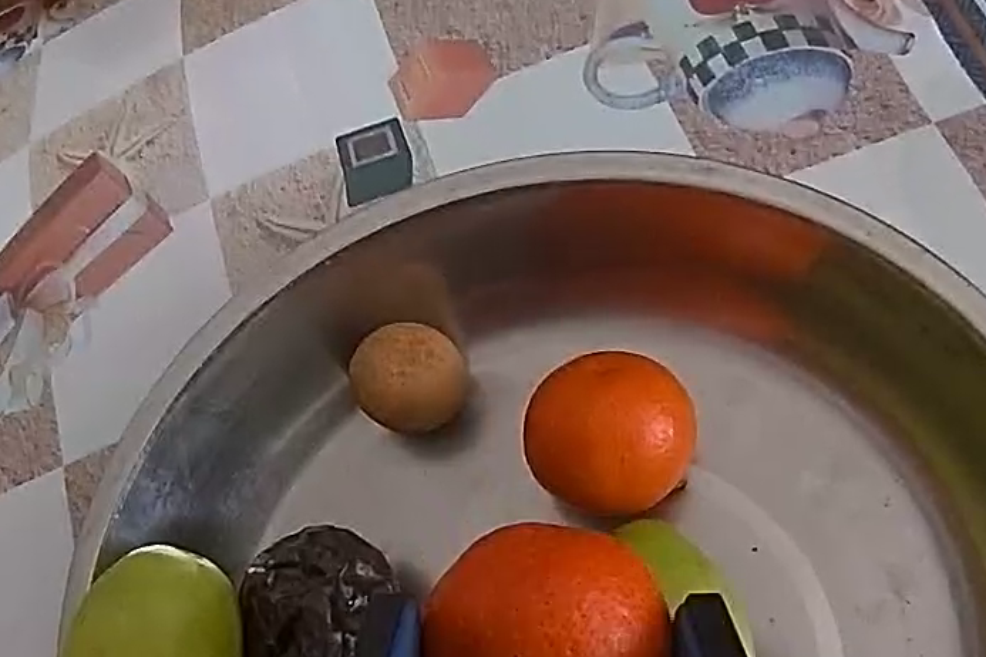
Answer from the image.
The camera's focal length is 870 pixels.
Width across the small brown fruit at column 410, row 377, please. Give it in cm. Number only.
2.8

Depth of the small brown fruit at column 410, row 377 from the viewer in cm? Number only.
19.6

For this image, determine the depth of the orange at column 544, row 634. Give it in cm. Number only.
11.2

